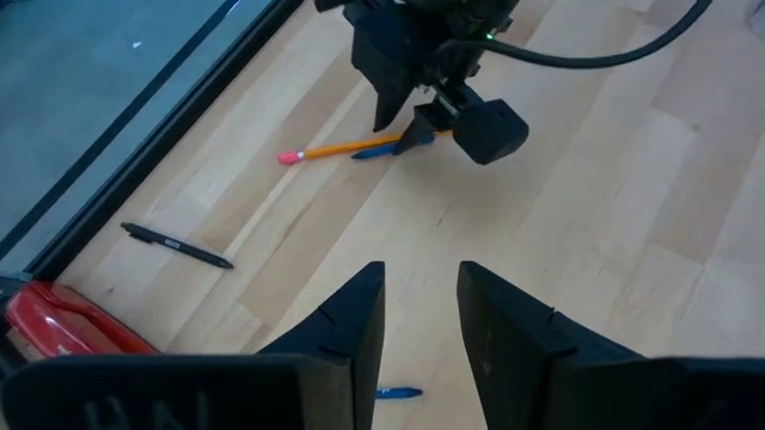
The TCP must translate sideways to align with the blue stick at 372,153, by 2.6 cm left.
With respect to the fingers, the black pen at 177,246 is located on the left.
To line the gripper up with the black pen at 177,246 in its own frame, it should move 22.7 cm left and 10.8 cm down.
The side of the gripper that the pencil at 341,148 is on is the left.
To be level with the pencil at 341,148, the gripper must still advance 31.8 cm.
